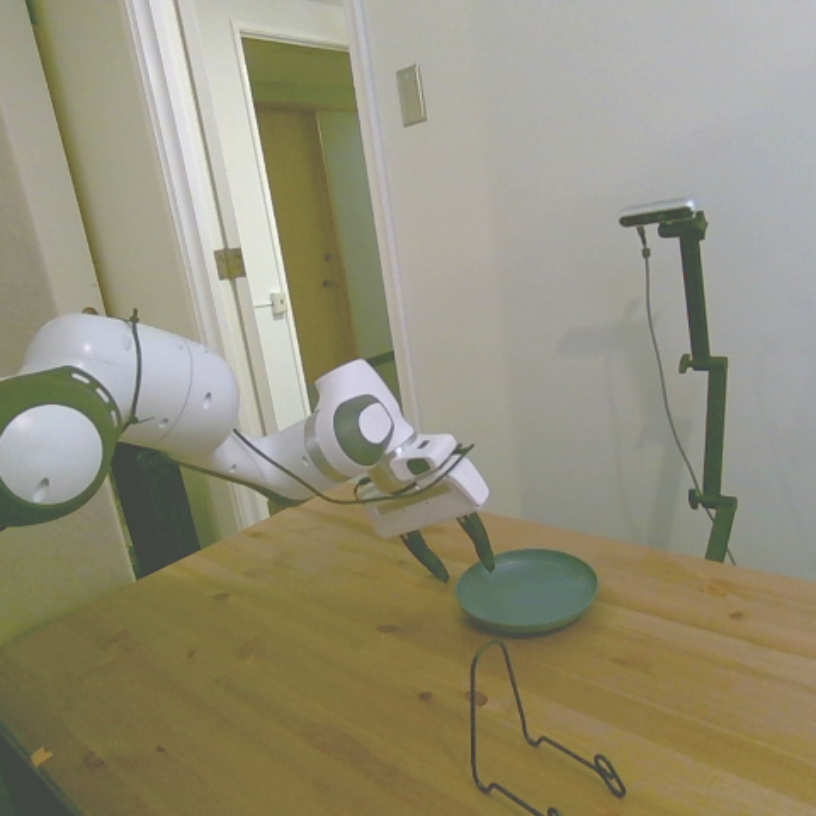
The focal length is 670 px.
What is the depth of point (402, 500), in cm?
93.4
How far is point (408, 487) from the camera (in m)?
0.901
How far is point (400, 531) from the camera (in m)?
0.961
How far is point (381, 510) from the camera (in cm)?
96.2
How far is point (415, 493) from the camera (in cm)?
91.6
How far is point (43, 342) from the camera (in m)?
0.533
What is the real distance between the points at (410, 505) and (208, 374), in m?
0.394
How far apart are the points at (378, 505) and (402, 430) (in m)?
0.135
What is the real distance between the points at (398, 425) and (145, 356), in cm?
38.6
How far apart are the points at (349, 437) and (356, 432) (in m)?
0.010
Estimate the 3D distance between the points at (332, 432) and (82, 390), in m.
0.330
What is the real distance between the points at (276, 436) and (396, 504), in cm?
20.2
